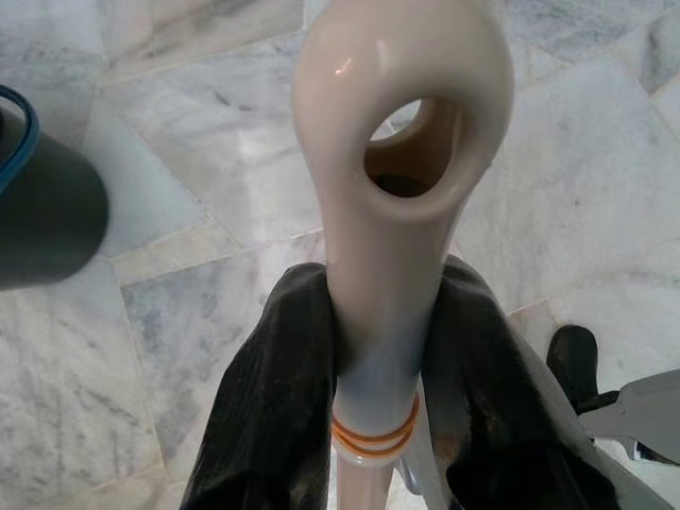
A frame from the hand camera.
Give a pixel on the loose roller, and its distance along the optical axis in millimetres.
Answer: Not in this picture
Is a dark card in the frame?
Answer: No
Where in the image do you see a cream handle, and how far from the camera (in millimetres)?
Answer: (400,160), 65mm
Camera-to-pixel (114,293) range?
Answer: 686mm
